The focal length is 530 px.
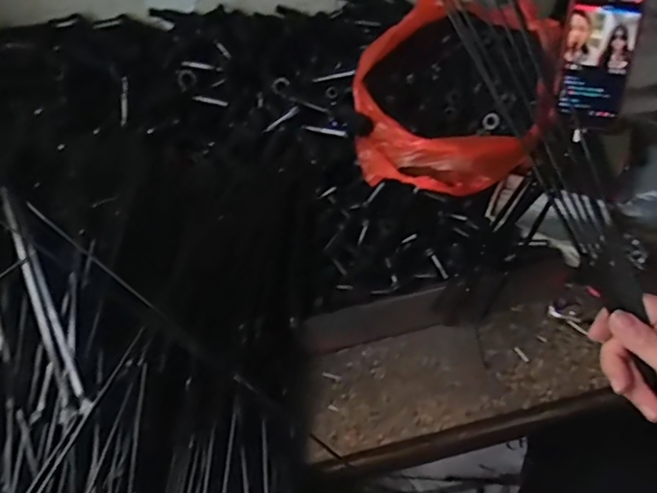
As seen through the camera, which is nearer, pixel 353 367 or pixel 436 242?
pixel 353 367

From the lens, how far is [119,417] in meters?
0.416

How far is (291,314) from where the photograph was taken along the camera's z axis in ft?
1.712

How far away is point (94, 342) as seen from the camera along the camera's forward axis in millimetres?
425

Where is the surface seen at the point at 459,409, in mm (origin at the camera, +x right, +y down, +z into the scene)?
(120, 149, 476)

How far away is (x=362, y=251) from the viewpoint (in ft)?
1.883

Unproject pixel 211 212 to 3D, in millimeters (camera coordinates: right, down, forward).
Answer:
(-119, -35, 553)

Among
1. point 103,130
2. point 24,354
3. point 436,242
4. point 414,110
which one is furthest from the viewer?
point 103,130

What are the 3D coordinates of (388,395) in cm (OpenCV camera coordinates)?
(5.6, 13.9, 49.2)

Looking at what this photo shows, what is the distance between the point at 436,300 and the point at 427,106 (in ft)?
0.811

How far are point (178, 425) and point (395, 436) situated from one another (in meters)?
0.183

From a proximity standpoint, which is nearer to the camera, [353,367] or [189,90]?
[353,367]

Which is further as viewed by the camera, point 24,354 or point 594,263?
point 594,263

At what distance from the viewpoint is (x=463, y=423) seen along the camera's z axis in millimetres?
468

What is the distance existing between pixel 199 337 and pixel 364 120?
1.061 ft

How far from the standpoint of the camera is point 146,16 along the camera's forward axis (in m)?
0.788

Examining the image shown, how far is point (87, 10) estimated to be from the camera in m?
0.779

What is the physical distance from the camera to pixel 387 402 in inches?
19.21

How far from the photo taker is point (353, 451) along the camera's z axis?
460 millimetres

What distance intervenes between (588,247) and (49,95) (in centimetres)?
70.0

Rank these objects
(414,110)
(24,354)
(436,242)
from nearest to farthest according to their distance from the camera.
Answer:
(24,354) < (436,242) < (414,110)

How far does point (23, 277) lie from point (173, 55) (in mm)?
452

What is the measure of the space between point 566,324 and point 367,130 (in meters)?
0.311
